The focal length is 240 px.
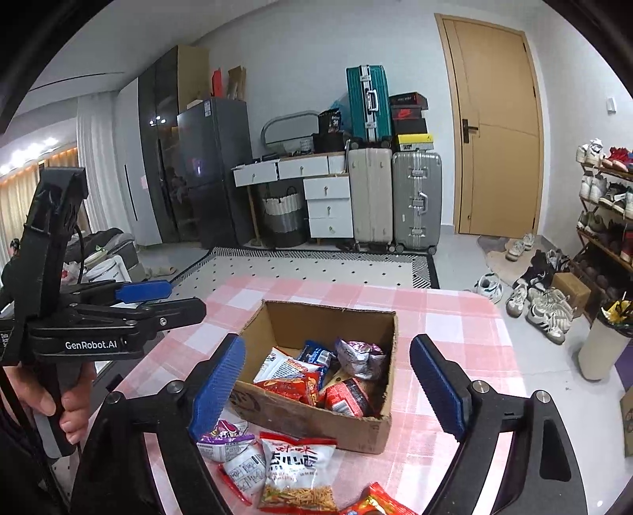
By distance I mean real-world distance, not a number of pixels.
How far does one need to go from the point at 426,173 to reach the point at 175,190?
9.220 ft

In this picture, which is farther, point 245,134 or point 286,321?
point 245,134

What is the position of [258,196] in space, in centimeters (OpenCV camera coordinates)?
(-69.8, -77.9, 229.3)

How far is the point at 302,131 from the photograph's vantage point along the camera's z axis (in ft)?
7.102

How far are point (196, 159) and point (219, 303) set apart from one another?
227.0 cm

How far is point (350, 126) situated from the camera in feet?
5.962

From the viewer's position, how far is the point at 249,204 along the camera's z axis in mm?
2431

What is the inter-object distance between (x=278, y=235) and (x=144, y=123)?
265.9 cm

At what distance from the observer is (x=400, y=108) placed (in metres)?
1.584

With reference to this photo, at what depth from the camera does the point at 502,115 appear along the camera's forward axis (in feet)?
4.965

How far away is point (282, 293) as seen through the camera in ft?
2.023

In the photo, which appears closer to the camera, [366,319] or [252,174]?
[366,319]

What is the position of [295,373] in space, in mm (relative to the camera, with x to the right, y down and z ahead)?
(-44, 139, 318)

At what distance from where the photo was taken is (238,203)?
2.340 m

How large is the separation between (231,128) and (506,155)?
279.1 centimetres

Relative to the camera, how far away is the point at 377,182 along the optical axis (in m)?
1.794

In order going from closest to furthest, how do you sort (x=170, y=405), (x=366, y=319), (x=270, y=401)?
(x=170, y=405) < (x=270, y=401) < (x=366, y=319)

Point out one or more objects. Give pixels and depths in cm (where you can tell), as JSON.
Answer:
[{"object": "open cardboard box", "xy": [390, 357]}, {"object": "white bin", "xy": [605, 345]}, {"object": "pink checked table", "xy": [455, 329], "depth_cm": 43.4}]
